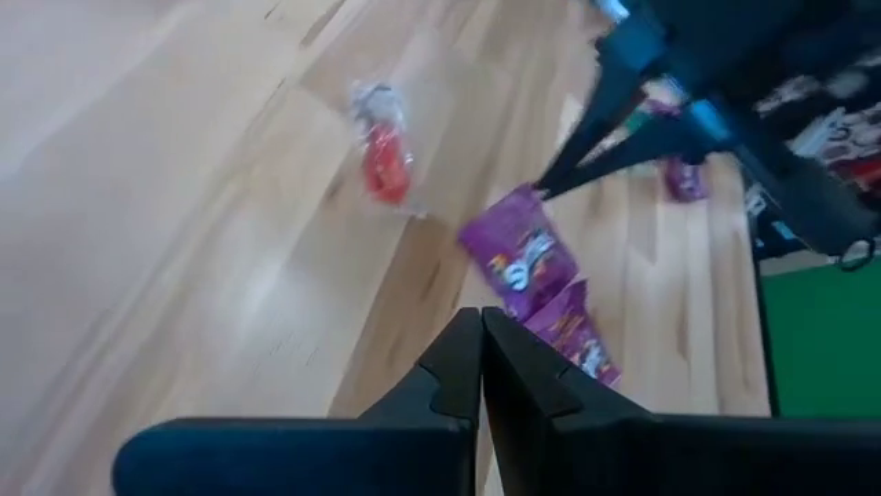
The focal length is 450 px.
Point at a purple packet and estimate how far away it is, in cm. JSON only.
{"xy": [510, 239], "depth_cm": 27.2}
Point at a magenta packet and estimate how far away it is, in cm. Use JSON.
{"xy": [560, 323], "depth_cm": 26.6}
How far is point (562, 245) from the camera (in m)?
0.303
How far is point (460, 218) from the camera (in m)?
0.258
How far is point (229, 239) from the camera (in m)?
0.179
